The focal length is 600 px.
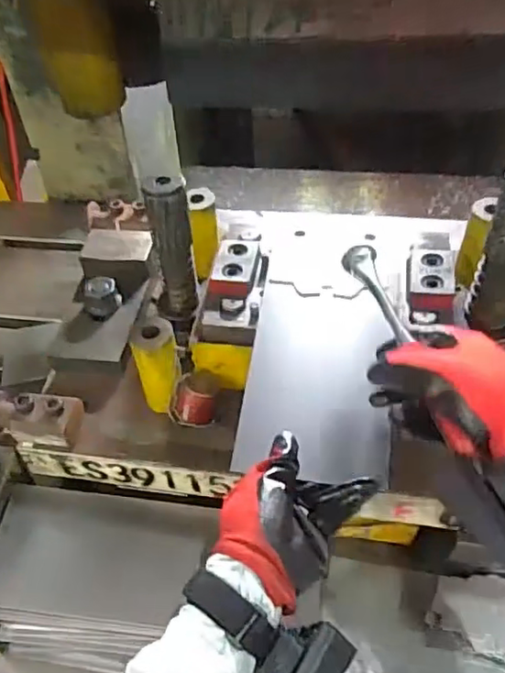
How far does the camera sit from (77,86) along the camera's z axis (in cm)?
36.8

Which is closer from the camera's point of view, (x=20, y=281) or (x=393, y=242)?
(x=393, y=242)

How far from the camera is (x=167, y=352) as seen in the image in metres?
0.537

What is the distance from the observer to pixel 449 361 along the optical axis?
1.315ft

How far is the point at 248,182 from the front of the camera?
4.753 ft

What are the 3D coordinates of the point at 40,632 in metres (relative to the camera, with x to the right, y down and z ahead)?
(-0.208, 0.290, 0.543)

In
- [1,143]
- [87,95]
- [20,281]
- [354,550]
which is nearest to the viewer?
[87,95]

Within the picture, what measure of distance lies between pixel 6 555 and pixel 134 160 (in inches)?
27.84

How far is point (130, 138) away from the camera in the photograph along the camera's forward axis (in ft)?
3.312

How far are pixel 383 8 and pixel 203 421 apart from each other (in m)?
0.346

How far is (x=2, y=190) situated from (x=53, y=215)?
0.883ft

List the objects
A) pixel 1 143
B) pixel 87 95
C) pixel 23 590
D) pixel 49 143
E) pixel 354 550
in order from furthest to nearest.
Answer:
pixel 1 143
pixel 49 143
pixel 354 550
pixel 23 590
pixel 87 95

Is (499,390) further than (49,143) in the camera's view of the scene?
No

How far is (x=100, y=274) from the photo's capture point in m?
0.682

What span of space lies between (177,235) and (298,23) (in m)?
0.236

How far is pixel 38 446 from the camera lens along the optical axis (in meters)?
0.560

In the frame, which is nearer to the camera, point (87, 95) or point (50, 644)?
point (87, 95)

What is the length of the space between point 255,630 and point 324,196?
1.165 meters

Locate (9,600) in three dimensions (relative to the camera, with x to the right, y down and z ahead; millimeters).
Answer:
(-227, 245, 518)

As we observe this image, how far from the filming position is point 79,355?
2.026 ft

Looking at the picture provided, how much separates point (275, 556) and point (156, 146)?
94.1 cm

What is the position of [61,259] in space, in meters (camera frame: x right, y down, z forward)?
(-0.303, -0.119, 0.951)

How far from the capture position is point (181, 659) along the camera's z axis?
32.7 centimetres
